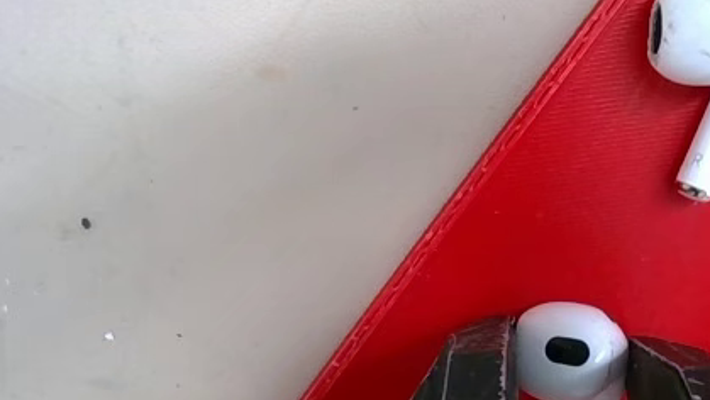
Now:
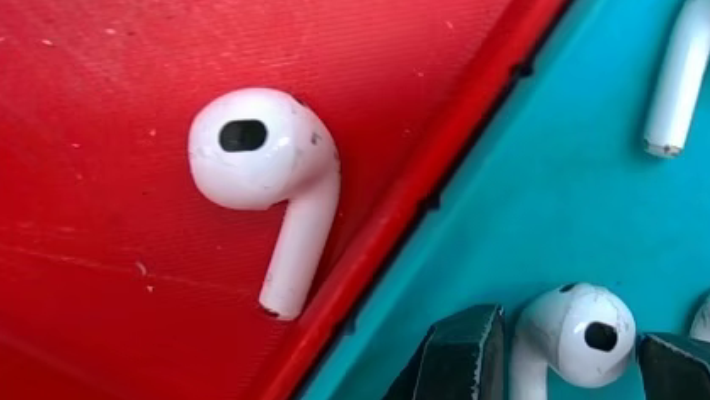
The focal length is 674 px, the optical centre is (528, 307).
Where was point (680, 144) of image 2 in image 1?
moved
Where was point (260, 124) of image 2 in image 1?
moved
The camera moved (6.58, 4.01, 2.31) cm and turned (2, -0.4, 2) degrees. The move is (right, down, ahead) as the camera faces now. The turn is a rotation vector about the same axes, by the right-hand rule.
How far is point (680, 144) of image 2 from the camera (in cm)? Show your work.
Match in image 1: it moved, so can't triangulate
Estimated depth: about 9.3 cm
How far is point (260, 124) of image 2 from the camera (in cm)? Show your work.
Match in image 1: it moved, so can't triangulate
Estimated depth: about 7.8 cm
